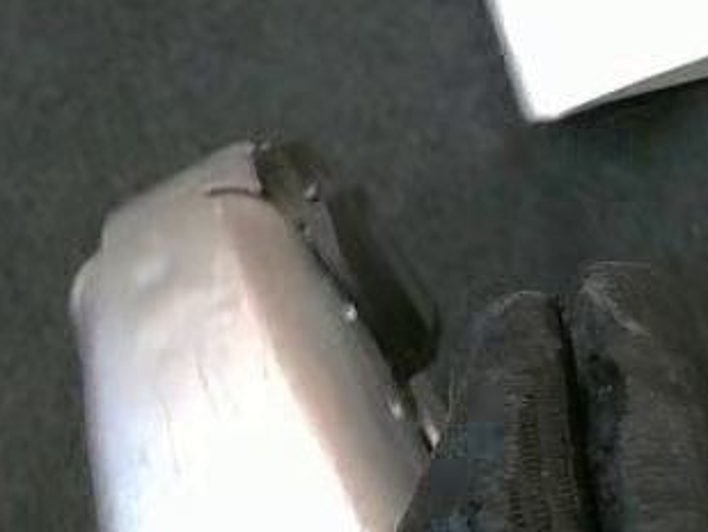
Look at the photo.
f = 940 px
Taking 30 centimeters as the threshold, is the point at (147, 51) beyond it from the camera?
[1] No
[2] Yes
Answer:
[2] Yes
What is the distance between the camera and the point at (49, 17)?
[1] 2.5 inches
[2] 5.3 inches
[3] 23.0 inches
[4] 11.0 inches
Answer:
[3] 23.0 inches
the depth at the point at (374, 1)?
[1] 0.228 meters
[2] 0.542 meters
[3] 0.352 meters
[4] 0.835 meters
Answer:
[2] 0.542 meters
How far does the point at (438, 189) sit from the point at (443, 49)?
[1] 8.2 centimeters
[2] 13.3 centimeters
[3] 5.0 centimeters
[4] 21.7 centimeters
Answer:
[1] 8.2 centimeters
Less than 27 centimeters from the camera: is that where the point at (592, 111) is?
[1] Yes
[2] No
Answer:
[2] No
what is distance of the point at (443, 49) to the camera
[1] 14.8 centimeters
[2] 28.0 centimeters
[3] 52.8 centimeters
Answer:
[3] 52.8 centimeters
